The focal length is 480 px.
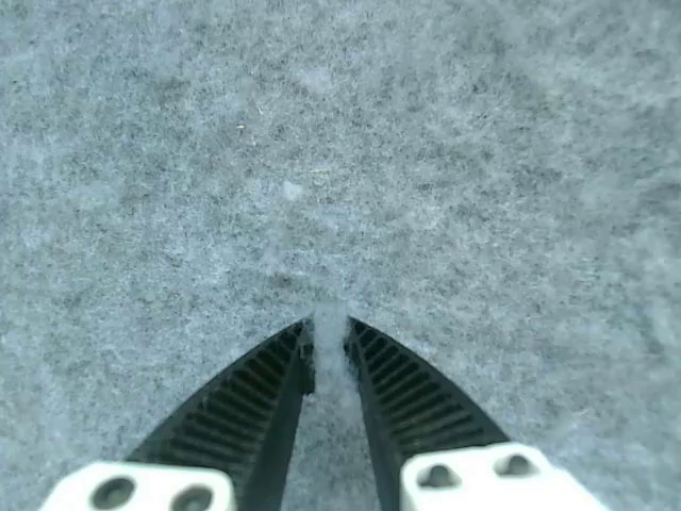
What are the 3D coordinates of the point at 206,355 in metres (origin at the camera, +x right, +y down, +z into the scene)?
(-0.040, 0.030, 0.144)

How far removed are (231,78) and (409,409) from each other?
0.107 metres

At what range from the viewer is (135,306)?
149 millimetres

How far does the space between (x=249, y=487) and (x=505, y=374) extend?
0.076m

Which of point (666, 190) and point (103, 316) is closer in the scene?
point (666, 190)

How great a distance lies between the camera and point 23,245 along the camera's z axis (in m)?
0.159

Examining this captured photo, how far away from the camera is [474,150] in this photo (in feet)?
0.421

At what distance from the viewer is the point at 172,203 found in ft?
0.483

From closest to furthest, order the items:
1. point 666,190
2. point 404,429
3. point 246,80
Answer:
1. point 404,429
2. point 666,190
3. point 246,80

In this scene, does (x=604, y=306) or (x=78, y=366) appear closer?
(x=604, y=306)

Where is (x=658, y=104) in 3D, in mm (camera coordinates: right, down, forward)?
(79, -37, 119)

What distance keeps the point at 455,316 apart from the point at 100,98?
0.129 metres

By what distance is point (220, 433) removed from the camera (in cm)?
8.7

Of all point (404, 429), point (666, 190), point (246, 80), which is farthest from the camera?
point (246, 80)

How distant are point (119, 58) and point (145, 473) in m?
0.132

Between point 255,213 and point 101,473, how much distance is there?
0.275 feet

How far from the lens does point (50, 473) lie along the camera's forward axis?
155 millimetres

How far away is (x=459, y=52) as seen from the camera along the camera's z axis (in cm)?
13.0

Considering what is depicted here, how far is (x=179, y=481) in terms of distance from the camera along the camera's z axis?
70 mm

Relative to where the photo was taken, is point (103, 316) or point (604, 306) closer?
point (604, 306)

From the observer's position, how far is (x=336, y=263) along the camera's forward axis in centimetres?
13.6

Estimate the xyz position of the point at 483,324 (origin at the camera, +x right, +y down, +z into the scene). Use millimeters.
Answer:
(38, 18, 127)
